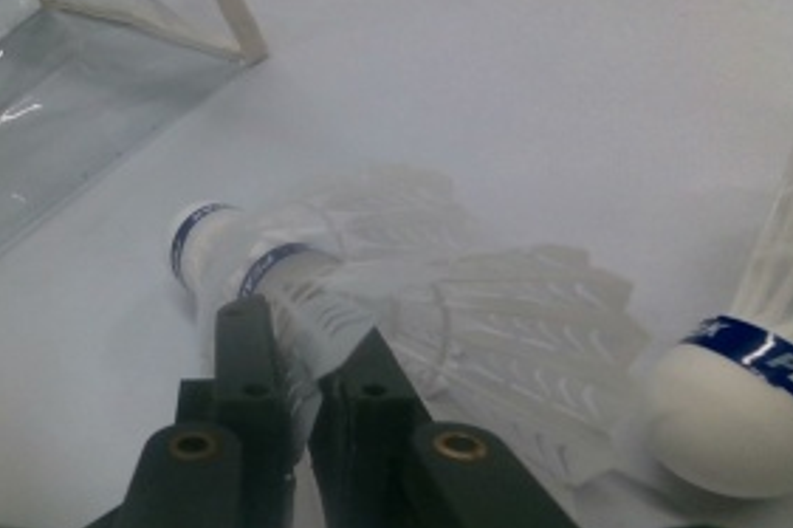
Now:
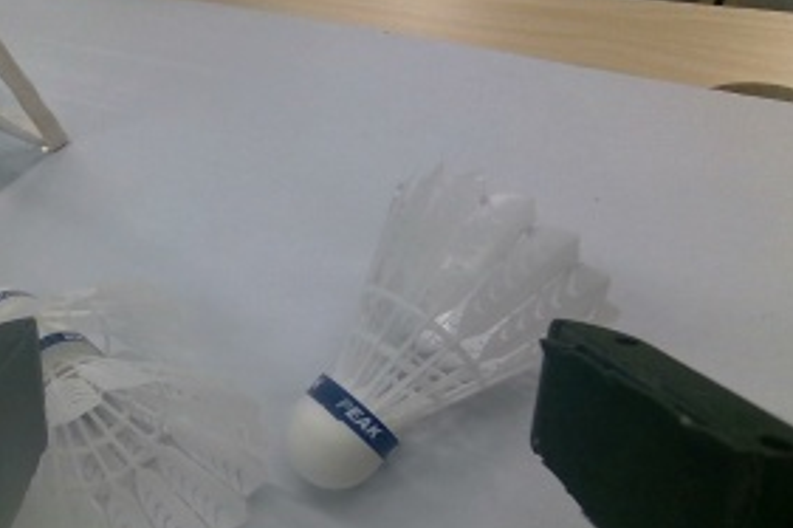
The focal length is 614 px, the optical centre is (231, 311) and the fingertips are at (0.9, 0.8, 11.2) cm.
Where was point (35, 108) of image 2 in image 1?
[235, 11]
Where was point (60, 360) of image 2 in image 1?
[291, 278]
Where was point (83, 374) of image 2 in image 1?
[330, 288]
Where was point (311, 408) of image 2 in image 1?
[709, 365]
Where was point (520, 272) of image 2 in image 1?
out of view
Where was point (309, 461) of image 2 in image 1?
[700, 449]
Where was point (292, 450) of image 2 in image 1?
[662, 429]
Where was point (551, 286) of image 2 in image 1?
out of view
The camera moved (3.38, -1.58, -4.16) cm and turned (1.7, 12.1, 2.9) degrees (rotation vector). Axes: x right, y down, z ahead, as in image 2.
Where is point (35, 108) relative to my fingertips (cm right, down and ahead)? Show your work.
Match in image 1: (235, 11)
Lens distortion: small
Corrected for the turn = (235, 11) rotated by (-1.7, -12.1, -2.9) degrees = (89, 30)
Parallax in y = 30 − 108 = -78 px
Pixels from centre = 30 − 311 = -281 px
Depth = (focal length × move down − pixels from centre × move ahead) / parallax = (614 × (-1.58) − (-281) × (-4.16)) / (-78) = (-970.12 − 1168.96) / (-78) = -2139.08 / (-78) = 27.4 cm
Right of the camera = (x − centre x) × depth / focal length = (35 − 231) × 27.4 / 614 = -8.7 cm
Down from the camera = (y − centre y) × depth / focal length = (108 − 311) × 27.4 / 614 = -9.1 cm
From the fingertips = (right, down, depth) − fingertips = (-8.7, -9.1, 27.4) − (0.9, 0.8, 11.2) = (-9.6, -9.9, 16.2) cm
Between the fingers? no
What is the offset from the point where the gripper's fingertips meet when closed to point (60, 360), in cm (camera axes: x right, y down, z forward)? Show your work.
Match in image 1: (291, 278)
Lens distortion: small
Corrected for the turn = (291, 278) rotated by (-1.7, -12.1, -2.9) degrees = (160, 297)
Parallax in x = 160 − 60 = 100 px
Pixels from centre = 160 − 231 = -71 px
Depth = (focal length × move right − pixels from centre × move ahead) / parallax = (614 × 3.38 − (-71) × (-4.16)) / 100 = (2075.32 − 295.36) / 100 = 1779.96 / 100 = 17.8 cm
Right of the camera = (x − centre x) × depth / focal length = (60 − 231) × 17.8 / 614 = -5.0 cm
Down from the camera = (y − centre y) × depth / focal length = (360 − 311) × 17.8 / 614 = 1.4 cm
From the fingertips = (right, down, depth) − fingertips = (-5.0, 1.4, 17.8) − (0.9, 0.8, 11.2) = (-5.9, 0.6, 6.6) cm
Between the fingers? no
